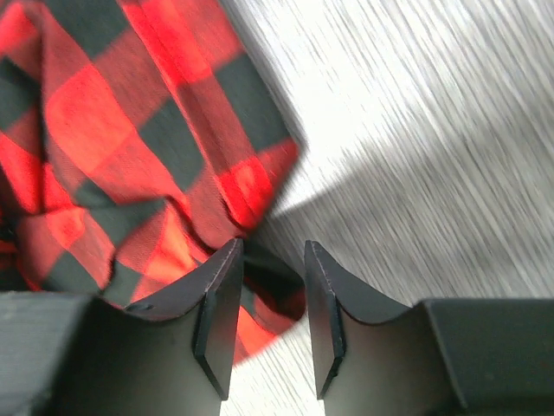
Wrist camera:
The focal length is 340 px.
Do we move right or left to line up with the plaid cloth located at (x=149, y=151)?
Left
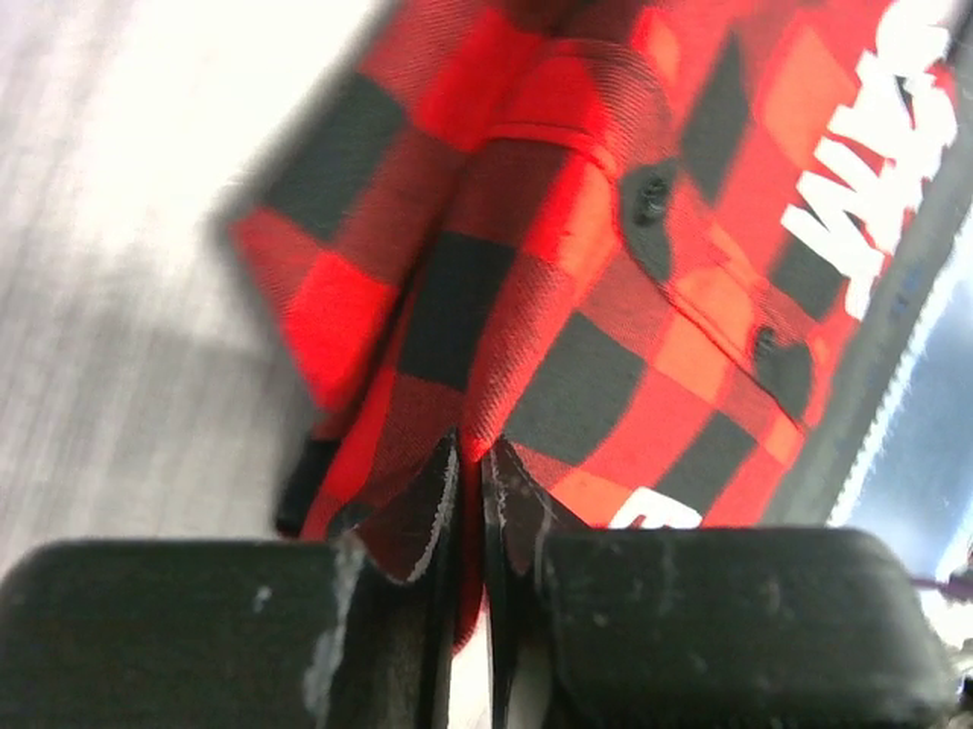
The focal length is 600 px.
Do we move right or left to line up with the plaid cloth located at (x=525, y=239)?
Right
